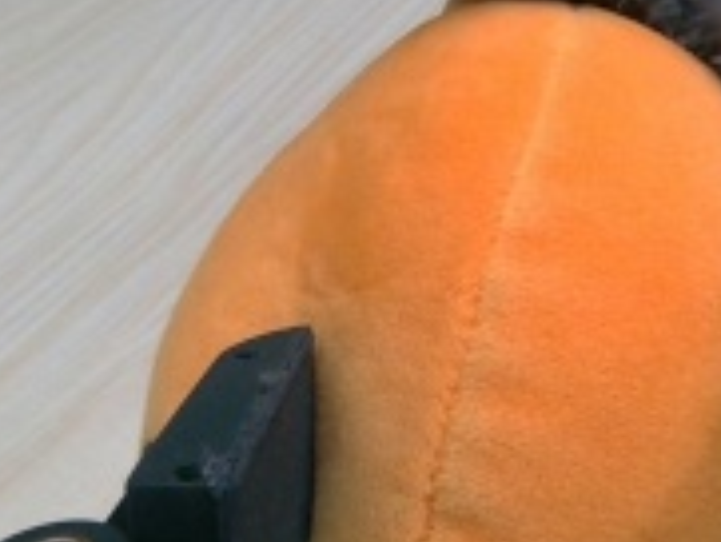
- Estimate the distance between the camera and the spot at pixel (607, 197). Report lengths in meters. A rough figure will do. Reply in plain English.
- 0.09m.
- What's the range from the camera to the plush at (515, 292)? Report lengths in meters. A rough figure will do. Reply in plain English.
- It's 0.08m away.
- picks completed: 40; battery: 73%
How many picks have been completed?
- 40 picks have been completed.
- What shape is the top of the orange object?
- Rounded, like a dome
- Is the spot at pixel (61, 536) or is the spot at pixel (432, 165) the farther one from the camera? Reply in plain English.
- That's the spot at pixel (432, 165).
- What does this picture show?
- A black gripper finger is next to a rounded, soft orange object with a stitched seam, above a pale surface with a wood-grain pattern.
